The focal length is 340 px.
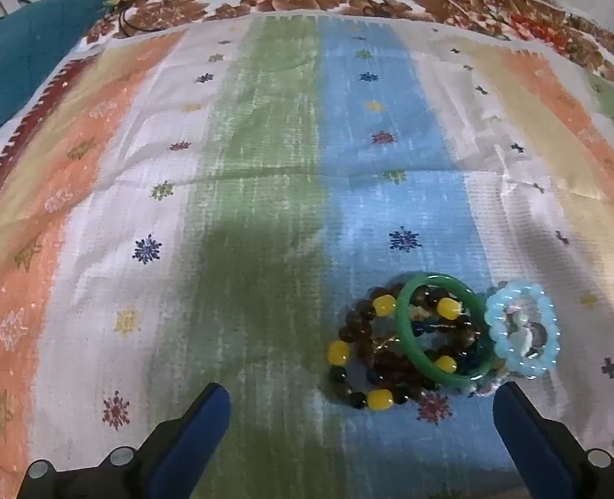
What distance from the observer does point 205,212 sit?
0.252 metres

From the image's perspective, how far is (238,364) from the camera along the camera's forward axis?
7.29 inches

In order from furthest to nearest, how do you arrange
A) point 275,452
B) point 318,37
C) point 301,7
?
point 301,7 → point 318,37 → point 275,452

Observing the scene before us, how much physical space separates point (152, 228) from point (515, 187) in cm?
30.2

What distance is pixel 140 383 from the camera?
6.90 inches

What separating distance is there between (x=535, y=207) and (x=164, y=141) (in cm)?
34.4

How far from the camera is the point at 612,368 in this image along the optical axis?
0.538 feet

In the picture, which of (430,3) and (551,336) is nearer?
(551,336)

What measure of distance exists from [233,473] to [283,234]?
0.514 ft

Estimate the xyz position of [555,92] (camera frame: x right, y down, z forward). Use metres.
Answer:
(0.377, -0.270, 0.399)

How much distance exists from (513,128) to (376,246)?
0.777 ft

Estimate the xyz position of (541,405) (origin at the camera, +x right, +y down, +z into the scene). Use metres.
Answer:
(0.147, 0.097, 0.163)

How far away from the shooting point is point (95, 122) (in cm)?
33.4

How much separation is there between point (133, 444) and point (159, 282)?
0.346 ft

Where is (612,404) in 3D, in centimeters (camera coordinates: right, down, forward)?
(21.2, 10.3, 14.9)

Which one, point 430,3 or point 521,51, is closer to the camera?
point 521,51

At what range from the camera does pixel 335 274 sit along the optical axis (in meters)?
0.222

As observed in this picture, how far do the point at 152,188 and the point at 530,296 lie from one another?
30.6cm

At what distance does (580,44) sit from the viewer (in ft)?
1.673

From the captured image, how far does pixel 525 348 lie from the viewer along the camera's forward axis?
0.582 feet

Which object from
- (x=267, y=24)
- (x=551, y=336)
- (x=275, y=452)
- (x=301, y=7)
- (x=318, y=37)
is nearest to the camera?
(x=275, y=452)

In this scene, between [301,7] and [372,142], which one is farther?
[301,7]

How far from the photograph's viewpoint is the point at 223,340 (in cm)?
19.4
